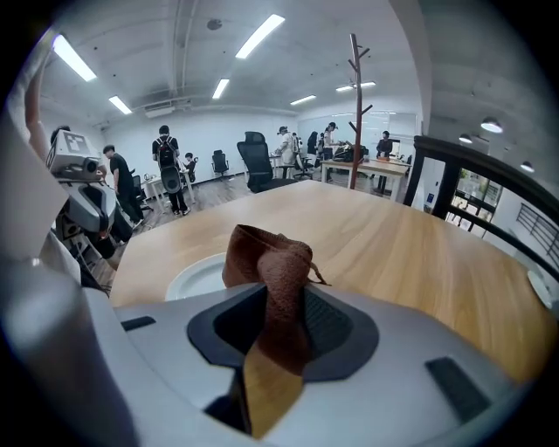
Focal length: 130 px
1. What's nearer the camera in this picture, pixel (318, 294) or pixel (334, 159)?
A: pixel (334, 159)
B: pixel (318, 294)
B
2. what is distance of pixel (301, 209) to the camera
A: 0.378 m
B: 0.175 m
A
3. I'd like the distance from the camera to pixel (188, 202).
A: 4.869 m
B: 1.703 m
C: 2.880 m
C
4. In this image, is pixel (290, 319) over 0.13 m away from the camera?
A: No
B: Yes
A
5. Give me the depth of pixel (396, 185).
A: 1.074 m
B: 0.223 m
C: 0.489 m
D: 2.356 m
A
